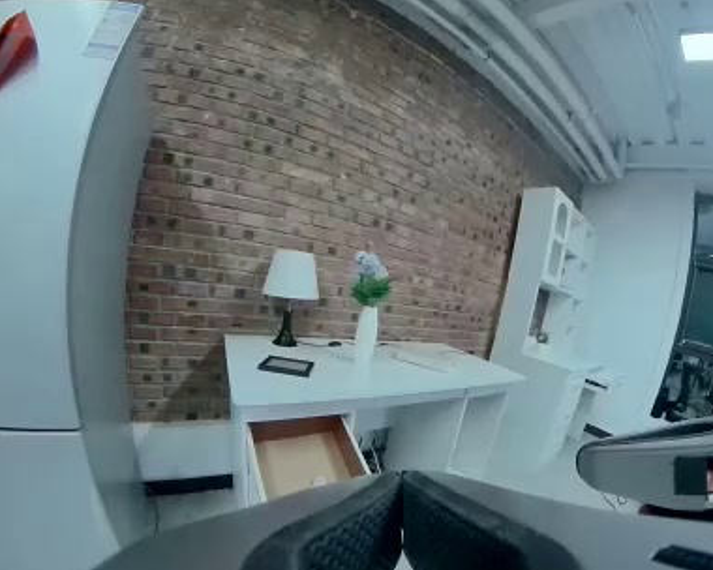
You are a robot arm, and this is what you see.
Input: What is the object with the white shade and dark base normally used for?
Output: It is a lamp, normally used to light up a room or desk.
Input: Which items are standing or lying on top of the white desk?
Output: A lamp, a vase of flowers, a dark-framed flat object and a pale flat object
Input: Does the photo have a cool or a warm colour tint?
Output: A cool, bluish tint
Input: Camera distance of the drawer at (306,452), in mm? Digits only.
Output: 745
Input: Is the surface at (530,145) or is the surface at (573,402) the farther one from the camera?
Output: surface at (530,145)
